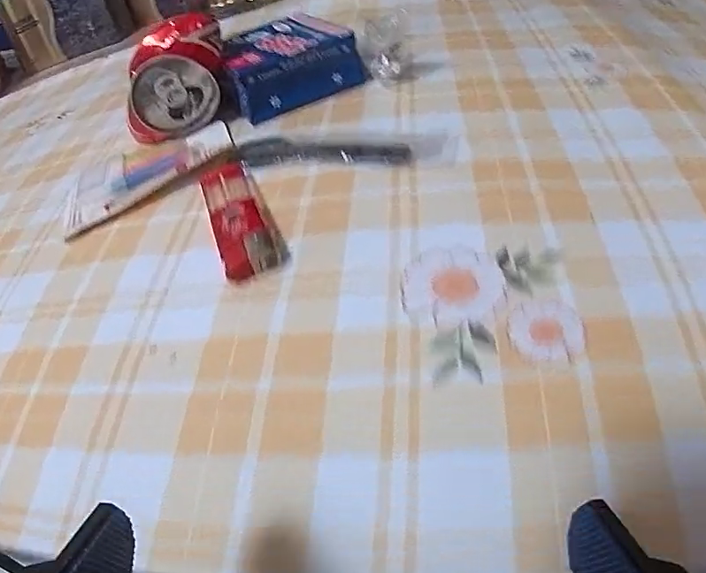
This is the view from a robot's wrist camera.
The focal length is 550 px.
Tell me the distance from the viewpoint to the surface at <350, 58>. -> 32.6 centimeters
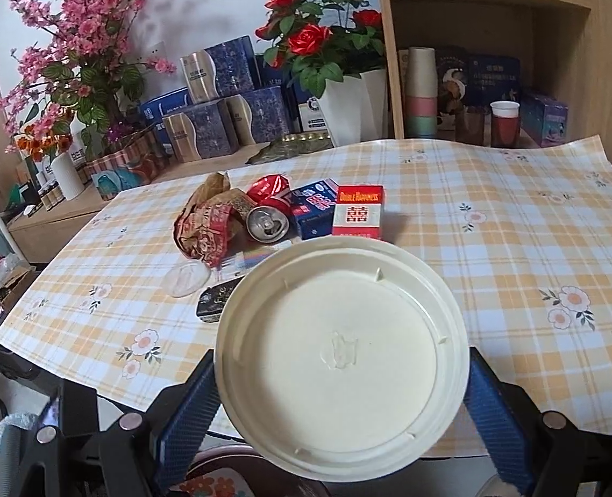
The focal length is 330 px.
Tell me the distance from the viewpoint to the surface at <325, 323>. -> 12.8 centimeters
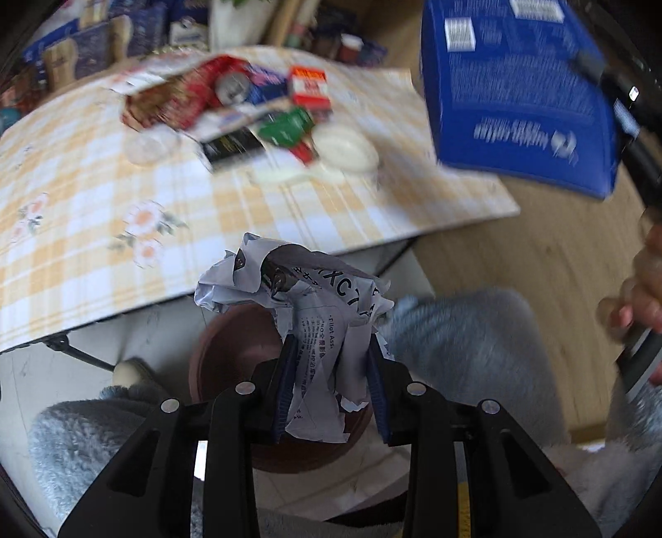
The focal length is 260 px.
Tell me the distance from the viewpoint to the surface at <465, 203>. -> 37.3 centimeters
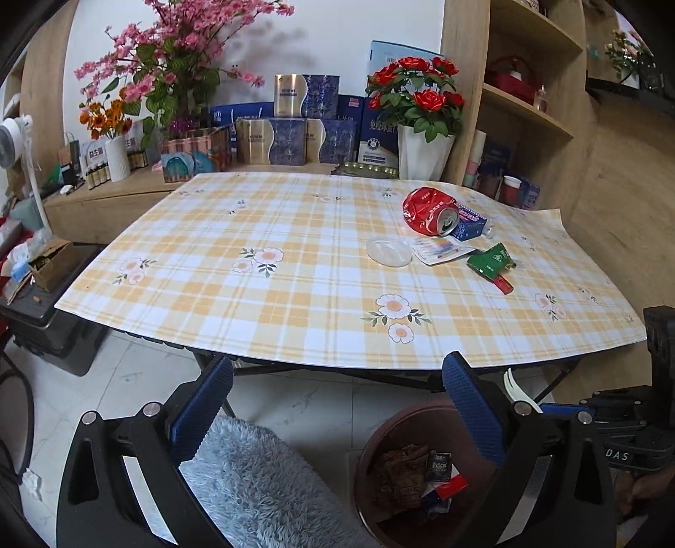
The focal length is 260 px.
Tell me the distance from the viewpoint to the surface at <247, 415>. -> 61.1 centimeters
